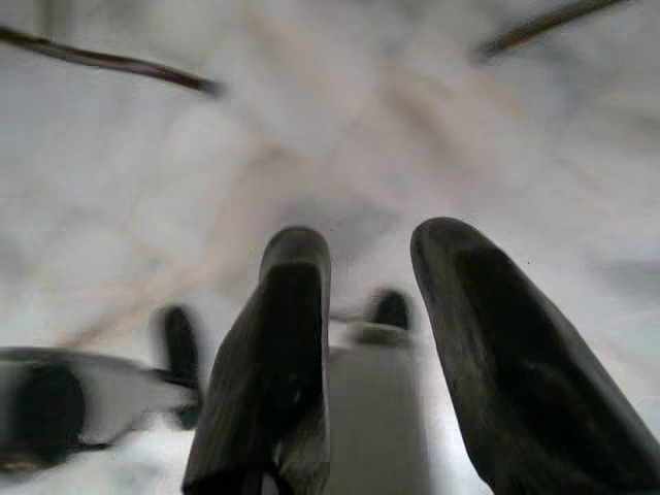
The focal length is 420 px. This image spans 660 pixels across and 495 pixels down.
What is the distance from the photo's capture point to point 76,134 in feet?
2.61

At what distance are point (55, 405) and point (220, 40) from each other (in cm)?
64.8

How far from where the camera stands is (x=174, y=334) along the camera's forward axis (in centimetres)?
56.4

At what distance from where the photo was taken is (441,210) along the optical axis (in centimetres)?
59.3

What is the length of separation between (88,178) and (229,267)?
0.35 metres

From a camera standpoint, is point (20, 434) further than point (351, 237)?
No

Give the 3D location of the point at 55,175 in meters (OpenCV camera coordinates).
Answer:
(-0.523, -0.126, 0.791)

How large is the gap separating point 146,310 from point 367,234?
1.245 ft

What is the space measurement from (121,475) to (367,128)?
0.68 meters

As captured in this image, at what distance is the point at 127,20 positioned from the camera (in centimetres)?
79.9

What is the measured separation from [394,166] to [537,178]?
19.7cm

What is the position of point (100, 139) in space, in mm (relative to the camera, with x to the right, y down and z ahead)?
(-431, -192, 781)

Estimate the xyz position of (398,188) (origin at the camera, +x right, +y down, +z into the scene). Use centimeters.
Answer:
(9.8, -7.8, 60.4)

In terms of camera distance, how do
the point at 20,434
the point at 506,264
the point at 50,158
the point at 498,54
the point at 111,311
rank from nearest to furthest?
the point at 506,264 → the point at 20,434 → the point at 498,54 → the point at 111,311 → the point at 50,158

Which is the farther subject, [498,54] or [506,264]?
[498,54]

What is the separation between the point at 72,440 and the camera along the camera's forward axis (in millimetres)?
337

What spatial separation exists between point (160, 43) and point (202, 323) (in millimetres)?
527

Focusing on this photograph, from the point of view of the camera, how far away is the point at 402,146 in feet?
1.99

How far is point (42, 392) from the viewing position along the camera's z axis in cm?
33.2

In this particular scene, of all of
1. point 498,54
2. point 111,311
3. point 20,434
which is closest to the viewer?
point 20,434

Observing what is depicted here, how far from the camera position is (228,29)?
755 mm

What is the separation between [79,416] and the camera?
34.7 centimetres

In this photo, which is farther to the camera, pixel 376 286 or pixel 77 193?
pixel 77 193
